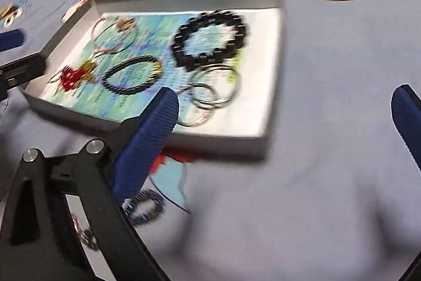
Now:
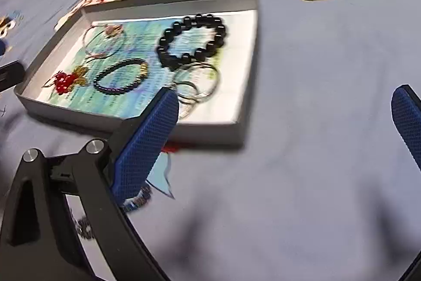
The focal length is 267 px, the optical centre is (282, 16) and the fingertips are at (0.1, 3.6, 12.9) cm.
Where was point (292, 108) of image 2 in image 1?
[320, 121]
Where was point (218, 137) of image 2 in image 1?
[238, 148]
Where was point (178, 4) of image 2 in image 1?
out of view
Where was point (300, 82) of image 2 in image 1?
[328, 91]
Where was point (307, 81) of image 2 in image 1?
[336, 90]
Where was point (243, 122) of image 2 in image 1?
[266, 134]
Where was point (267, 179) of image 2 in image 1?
[290, 195]
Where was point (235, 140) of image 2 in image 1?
[256, 152]
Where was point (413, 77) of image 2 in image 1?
out of view
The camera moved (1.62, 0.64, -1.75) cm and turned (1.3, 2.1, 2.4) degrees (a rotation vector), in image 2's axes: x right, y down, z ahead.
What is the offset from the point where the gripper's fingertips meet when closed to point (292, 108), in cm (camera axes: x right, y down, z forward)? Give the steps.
In image 1: (320, 121)
Lens distortion: small
With the camera's turn undone = (320, 121) rotated by (-1.3, -2.1, -2.4) degrees = (315, 126)
Disparity in x = 315 - 292 = 23 px
Pixels from centre = 315 - 282 = 33 px
Depth = (focal length · move right - pixels from centre · move ahead) / disparity = (267 · 1.62 - 33 · (-1.75)) / 23 = (432.54 - (-57.75)) / 23 = 490.29 / 23 = 21.3 cm
Right of the camera ≈ 0.9 cm
Down from the camera ≈ 7.7 cm
Offset = (right, down, depth) - fingertips = (0.9, 7.7, 21.3) - (0.1, 3.6, 12.9) = (0.8, 4.1, 8.4) cm
Between the fingers? no
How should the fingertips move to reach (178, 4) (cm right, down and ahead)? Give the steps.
In image 1: out of view, so can't triangulate
Depth ≈ 33.3 cm
Right of the camera ≈ -13.7 cm
Down from the camera ≈ -1.5 cm
Offset = (right, down, depth) - fingertips = (-13.7, -1.5, 33.3) - (0.1, 3.6, 12.9) = (-13.8, -5.1, 20.4) cm
Between the fingers? no
